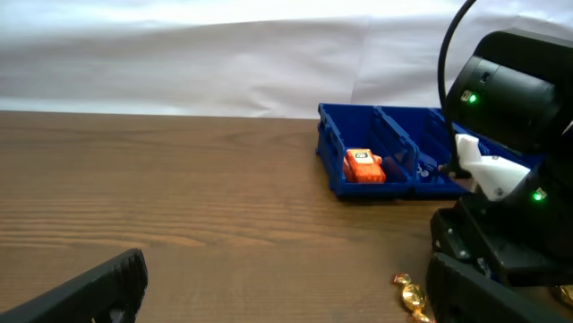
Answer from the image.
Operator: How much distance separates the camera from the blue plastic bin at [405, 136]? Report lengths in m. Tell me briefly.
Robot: Approximately 0.392 meters.
